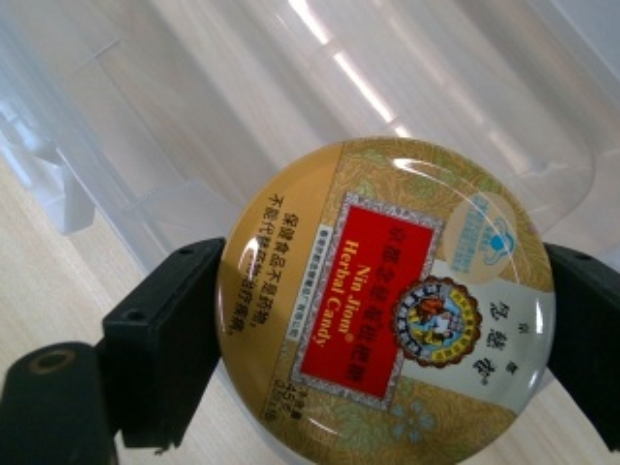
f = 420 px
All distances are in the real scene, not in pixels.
what is distance between point (390,336) and point (291,433)
Reply in plain English.

Close to 2.4 centimeters.

For this photo, is point (291,433) or point (465,59) closer to the camera? Reply in plain English.

Pretty sure it's point (291,433).

Tell me the distance from the viewpoint to point (411,206). Reply in plain English.

Estimated at 7.4 centimeters.

Give the depth of point (320,183) relative to the camera. Reply in plain English.

7.5 centimeters.

What is the distance between the camera and point (55,169)? Reply in plain English.

The depth is 16.6 centimeters.

camera to point (390,336) distance pls
Reply in plain English.

Close to 7.3 centimeters.

Compute the norm of the vector from point (465,59) to point (601,237). Reply in plain English.

Best guess: 11.5 centimeters.

